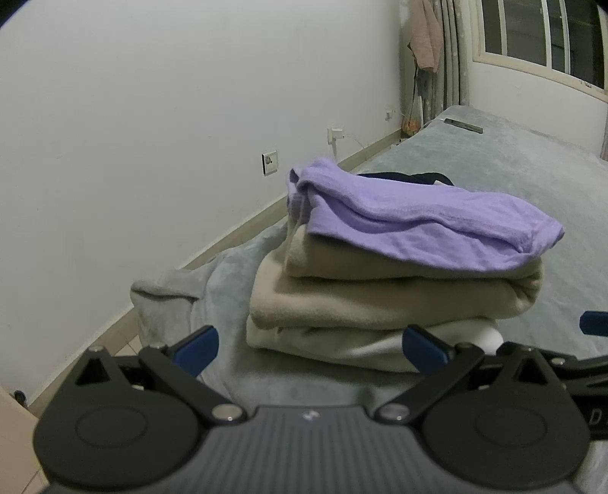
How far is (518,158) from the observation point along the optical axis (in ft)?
2.244

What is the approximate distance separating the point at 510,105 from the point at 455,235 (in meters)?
2.753

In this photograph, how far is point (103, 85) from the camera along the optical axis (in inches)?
22.44

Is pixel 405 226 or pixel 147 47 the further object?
pixel 147 47

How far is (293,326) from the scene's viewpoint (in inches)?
8.23

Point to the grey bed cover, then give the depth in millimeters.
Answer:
[512, 182], 524 millimeters

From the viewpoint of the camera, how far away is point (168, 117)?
0.807 metres

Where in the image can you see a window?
(539, 34)

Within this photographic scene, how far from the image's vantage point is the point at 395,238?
0.627ft

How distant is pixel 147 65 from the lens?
0.656 m

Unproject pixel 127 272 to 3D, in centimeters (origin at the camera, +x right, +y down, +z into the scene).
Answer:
(-67.3, 4.6, 88.2)

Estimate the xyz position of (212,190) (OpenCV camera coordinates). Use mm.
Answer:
(-400, -282, 1084)

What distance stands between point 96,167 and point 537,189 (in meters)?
1.239

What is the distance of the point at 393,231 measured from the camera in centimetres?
19.8

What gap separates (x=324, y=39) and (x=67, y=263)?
1.626 m

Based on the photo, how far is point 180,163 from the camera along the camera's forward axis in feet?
3.022

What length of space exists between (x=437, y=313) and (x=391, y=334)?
0.122ft

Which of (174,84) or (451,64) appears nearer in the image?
(174,84)

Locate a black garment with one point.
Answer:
[413, 178]

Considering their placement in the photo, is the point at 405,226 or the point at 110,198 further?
the point at 110,198

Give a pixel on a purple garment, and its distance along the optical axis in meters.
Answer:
(410, 224), 0.195 meters
